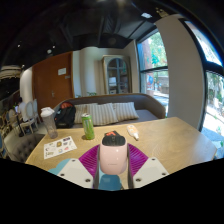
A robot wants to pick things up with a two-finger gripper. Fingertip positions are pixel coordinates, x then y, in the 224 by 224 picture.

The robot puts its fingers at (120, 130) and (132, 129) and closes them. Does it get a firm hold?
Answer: No

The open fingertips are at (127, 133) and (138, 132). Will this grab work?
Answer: Yes

